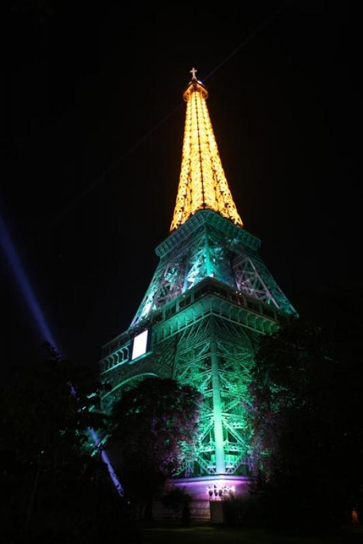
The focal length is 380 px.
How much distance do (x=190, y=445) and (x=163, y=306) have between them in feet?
55.8

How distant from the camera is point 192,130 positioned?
62219 millimetres

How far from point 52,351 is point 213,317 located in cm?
1710

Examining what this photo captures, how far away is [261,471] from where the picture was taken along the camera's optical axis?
22.7m

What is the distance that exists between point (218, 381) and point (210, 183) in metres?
34.8

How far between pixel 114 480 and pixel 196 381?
27.8 feet

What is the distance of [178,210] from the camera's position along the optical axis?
54.8 meters

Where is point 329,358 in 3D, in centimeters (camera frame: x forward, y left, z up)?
(1977, -774, -451)

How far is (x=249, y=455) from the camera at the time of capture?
24.2 meters

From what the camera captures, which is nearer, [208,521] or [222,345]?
[208,521]

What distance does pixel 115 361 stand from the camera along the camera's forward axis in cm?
4350

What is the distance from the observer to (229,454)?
24.2 meters

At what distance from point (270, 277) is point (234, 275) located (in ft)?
14.1

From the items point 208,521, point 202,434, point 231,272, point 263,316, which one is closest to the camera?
point 208,521

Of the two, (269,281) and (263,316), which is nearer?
(263,316)

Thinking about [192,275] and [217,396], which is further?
[192,275]

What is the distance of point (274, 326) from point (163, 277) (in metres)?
15.5

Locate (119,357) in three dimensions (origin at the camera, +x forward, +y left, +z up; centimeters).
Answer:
(4269, 701, -967)

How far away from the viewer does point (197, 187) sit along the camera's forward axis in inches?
2111

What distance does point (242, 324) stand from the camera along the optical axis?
33.3m

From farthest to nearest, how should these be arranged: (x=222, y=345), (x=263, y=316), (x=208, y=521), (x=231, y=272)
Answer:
(x=231, y=272), (x=263, y=316), (x=222, y=345), (x=208, y=521)

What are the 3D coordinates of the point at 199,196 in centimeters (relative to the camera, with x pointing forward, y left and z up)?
(5206, -244, 1039)

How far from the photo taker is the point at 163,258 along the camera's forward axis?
5138 cm
